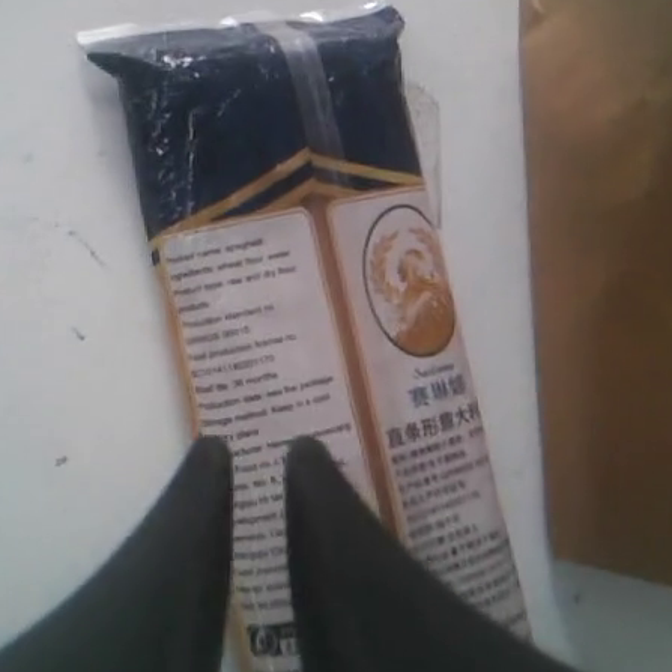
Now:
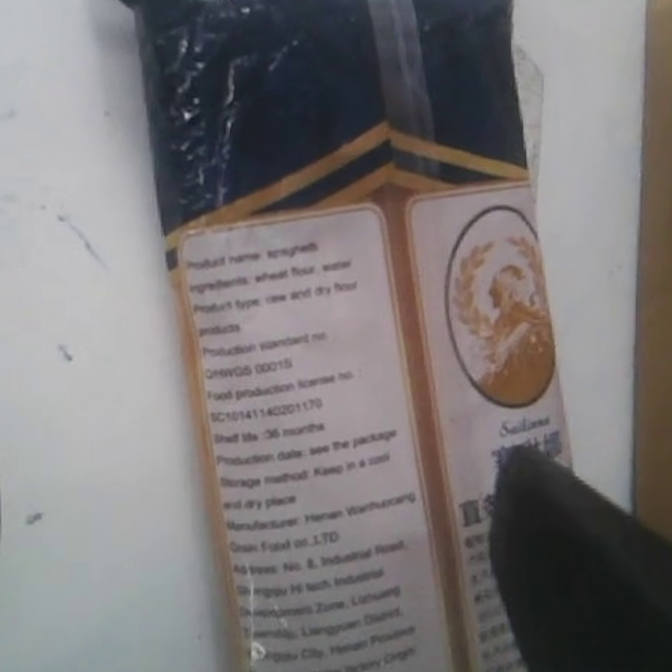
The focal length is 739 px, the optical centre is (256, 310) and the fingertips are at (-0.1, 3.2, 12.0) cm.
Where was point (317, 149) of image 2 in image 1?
[257, 170]
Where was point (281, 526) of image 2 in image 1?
[249, 453]
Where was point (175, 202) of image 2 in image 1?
[155, 216]
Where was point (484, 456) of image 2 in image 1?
[402, 394]
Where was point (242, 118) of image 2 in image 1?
[200, 151]
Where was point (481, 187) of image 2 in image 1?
[385, 191]
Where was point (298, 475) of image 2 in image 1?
[259, 413]
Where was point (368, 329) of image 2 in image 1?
[306, 301]
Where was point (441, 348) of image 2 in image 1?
[363, 313]
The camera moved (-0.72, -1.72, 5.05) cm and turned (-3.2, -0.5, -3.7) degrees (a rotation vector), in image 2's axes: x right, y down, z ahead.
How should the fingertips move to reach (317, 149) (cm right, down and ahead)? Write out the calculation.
Same point in image 1: (257, 170)
Lens distortion: small
Without the rotation = (257, 170) rotated by (3.2, 0.5, 3.7) degrees = (274, 127)
Shift in x = 274 - 317 = -43 px
Pixels from centre = 274 - 256 = 18 px
Depth = (focal length · move right - pixels from centre · move ahead) / shift = (739 · (-0.72) - 18 · 5.05) / (-43) = (-532.08 - 90.9) / (-43) = -622.98 / (-43) = 14.5 cm
Right of the camera = (x - centre x) · depth / focal length = (317 - 256) · 14.5 / 739 = 1.2 cm
Down from the camera = (y - centre y) · depth / focal length = (149 - 310) · 14.5 / 739 = -3.2 cm
From the fingertips = (right, down, depth) - fingertips = (1.2, -3.2, 14.5) - (-0.1, 3.2, 12.0) = (1.3, -6.4, 2.5) cm
Would closing now pinch that exact spot? no
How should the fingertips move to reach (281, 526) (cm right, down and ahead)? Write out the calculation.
Same point in image 1: (249, 453)
Lens distortion: small
Without the rotation = (249, 453) rotated by (3.2, 0.5, 3.7) degrees = (248, 410)
Shift in y = 410 - 526 = -116 px
Pixels from centre = 410 - 310 = 100 px
Depth = (focal length · move down - pixels from centre · move ahead) / shift = (739 · (-1.72) - 100 · 5.05) / (-116) = (-1271.08 - 505) / (-116) = -1776.08 / (-116) = 15.3 cm
Right of the camera = (x - centre x) · depth / focal length = (281 - 256) · 15.3 / 739 = 0.5 cm
Down from the camera = (y - centre y) · depth / focal length = (526 - 310) · 15.3 / 739 = 4.5 cm
From the fingertips = (right, down, depth) - fingertips = (0.5, 4.5, 15.3) - (-0.1, 3.2, 12.0) = (0.6, 1.3, 3.3) cm
Would closing now pinch that exact spot? no
